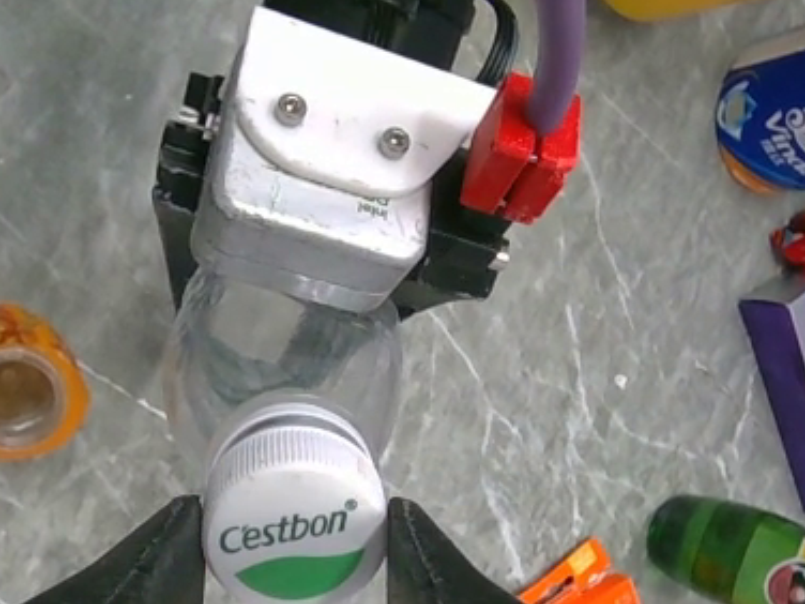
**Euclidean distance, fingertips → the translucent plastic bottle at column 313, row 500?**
1.2 centimetres

